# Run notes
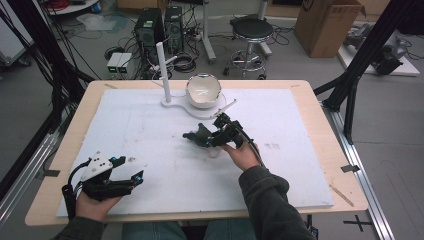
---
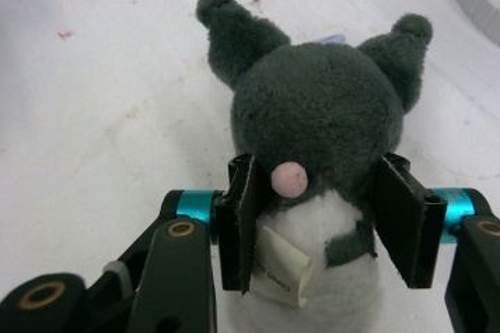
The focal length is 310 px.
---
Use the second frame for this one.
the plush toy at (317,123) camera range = 3 inches
